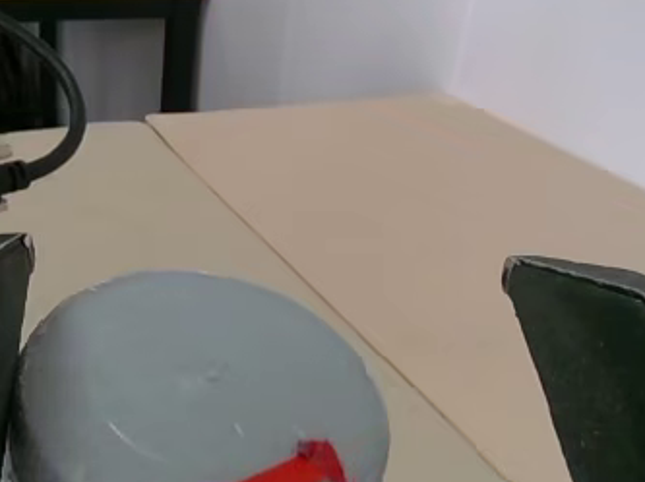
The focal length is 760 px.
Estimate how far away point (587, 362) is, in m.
0.083
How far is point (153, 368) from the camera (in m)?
0.089
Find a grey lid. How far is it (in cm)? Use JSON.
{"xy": [175, 384], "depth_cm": 9.0}
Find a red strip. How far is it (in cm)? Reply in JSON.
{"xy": [316, 467], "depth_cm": 8.4}
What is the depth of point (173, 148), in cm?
76.1
